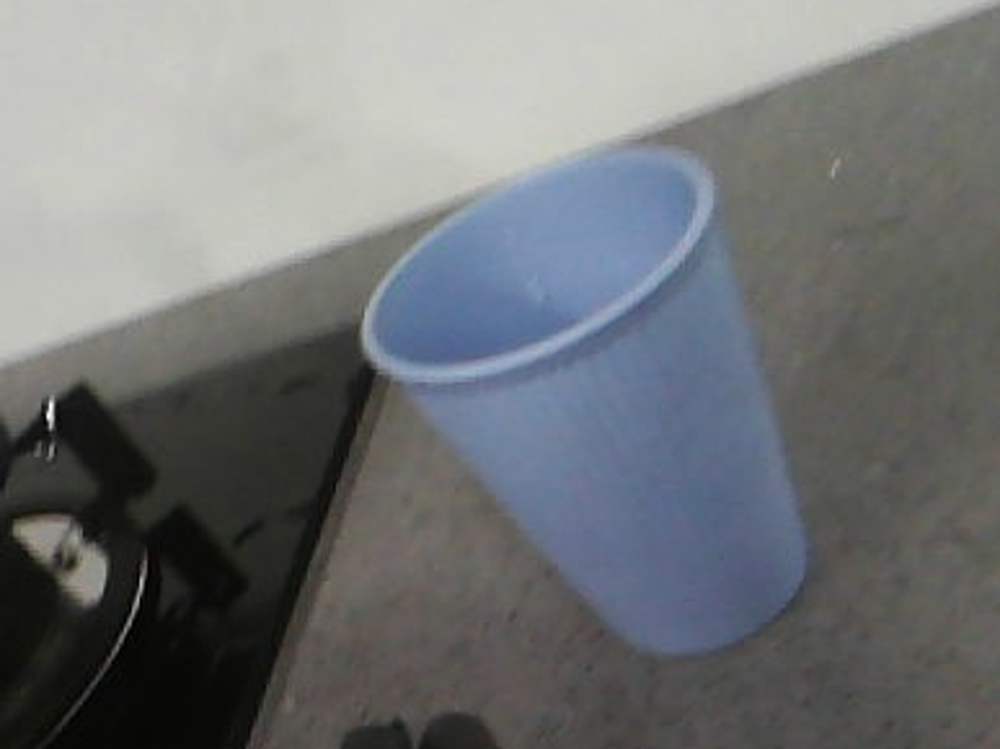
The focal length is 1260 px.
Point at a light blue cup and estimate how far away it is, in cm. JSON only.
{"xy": [634, 409], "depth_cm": 25.3}
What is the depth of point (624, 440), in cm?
25.8
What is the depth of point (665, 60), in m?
0.53
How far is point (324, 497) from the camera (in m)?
0.44
